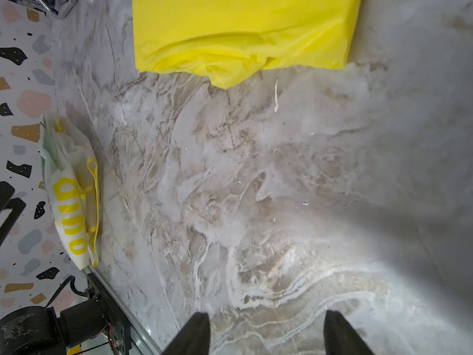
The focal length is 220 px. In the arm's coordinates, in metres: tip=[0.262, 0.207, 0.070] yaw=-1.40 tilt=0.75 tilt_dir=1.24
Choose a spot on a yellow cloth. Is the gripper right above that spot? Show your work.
Yellow cloth: at (218, 38)
Spot straight below the gripper: (327, 274)
Error right in the picture ≈ -0.072 m
Error up in the picture ≈ 0.140 m
Picture right, in the arm's axes = (cos(yaw), sin(yaw)) = (cos(-1.40), sin(-1.40)) = (0.170, -0.985)
Picture up, in the arm's axes = (-sin(yaw), cos(yaw)) = (0.985, 0.170)
Move = error right × picture right + error up × picture up = -0.072 × (0.170, -0.985) + 0.140 × (0.985, 0.170) = (0.126, 0.095) m
Goal = tip + move = (0.262, 0.207) + (0.126, 0.095) = (0.388, 0.302) m
Length of the move = √(0.126² + 0.095²) = 0.158 m
Lined up (within 0.02 m)? 0.158 ≥ 0.02, so no
